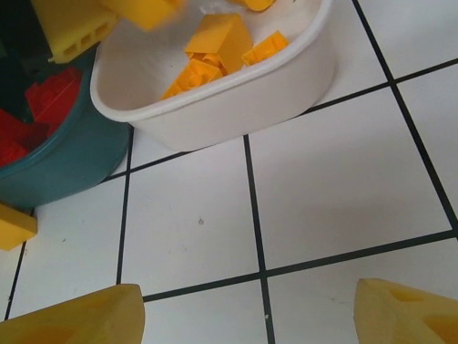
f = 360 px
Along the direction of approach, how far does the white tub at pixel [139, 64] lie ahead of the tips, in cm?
around 23.4 centimetres
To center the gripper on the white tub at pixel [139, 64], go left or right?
left
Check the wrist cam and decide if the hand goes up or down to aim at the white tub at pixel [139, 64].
up
